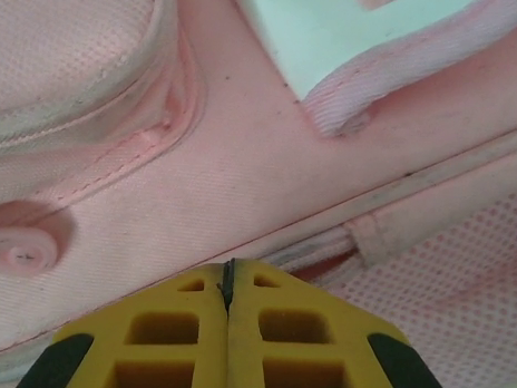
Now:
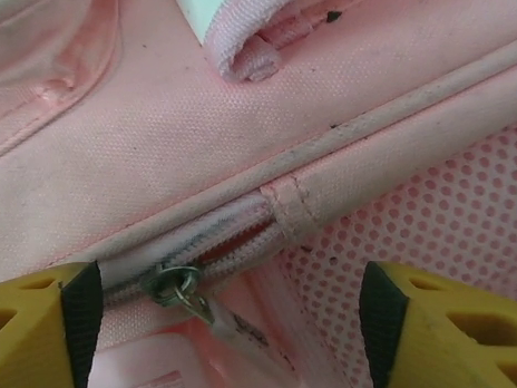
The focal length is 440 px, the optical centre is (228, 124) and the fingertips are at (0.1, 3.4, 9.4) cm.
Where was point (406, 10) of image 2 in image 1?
[472, 76]
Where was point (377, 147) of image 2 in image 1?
[443, 193]
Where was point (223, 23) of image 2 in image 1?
[332, 95]
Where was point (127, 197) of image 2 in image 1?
[225, 230]
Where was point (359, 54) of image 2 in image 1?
[434, 115]
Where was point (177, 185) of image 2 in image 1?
[272, 220]
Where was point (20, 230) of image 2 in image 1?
[125, 256]
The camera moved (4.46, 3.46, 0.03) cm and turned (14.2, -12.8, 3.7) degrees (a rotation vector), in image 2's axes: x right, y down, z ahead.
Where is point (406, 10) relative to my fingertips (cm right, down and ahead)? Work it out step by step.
In image 1: (472, 76)
Lens distortion: small
Corrected for the turn = (472, 76) rotated by (-14.2, 12.8, -3.7) degrees = (621, 165)
Disparity in x = 621 - 406 = 215 px
Pixels from centre = 621 - 228 = 393 px
Depth = (focal length · move right - pixels from centre · move ahead) / disparity = (440 · 4.46 - 393 · 0.03) / 215 = (1962.4 - 11.79) / 215 = 1950.61 / 215 = 9.1 cm
Right of the camera = (x - centre x) · depth / focal length = (406 - 228) · 9.1 / 440 = 3.7 cm
Down from the camera = (y - centre y) · depth / focal length = (10 - 124) · 9.1 / 440 = -2.4 cm
From the fingertips = (right, down, depth) - fingertips = (3.7, -2.4, 9.1) - (0.1, 3.4, 9.4) = (3.6, -5.8, -0.3) cm
Is that point where the fingertips would close? no
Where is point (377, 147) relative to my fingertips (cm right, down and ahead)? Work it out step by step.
In image 1: (443, 193)
Lens distortion: small
Corrected for the turn = (443, 193) rotated by (-14.2, 12.8, -3.7) degrees = (616, 312)
Disparity in x = 616 - 377 = 239 px
Pixels from centre = 616 - 228 = 388 px
Depth = (focal length · move right - pixels from centre · move ahead) / disparity = (440 · 4.46 - 388 · 0.03) / 239 = (1962.4 - 11.64) / 239 = 1950.76 / 239 = 8.2 cm
Right of the camera = (x - centre x) · depth / focal length = (377 - 228) · 8.2 / 440 = 2.8 cm
Down from the camera = (y - centre y) · depth / focal length = (147 - 124) · 8.2 / 440 = 0.4 cm
From the fingertips = (right, down, depth) - fingertips = (2.8, 0.4, 8.2) - (0.1, 3.4, 9.4) = (2.7, -3.0, -1.2) cm
Is that point where the fingertips would close? no
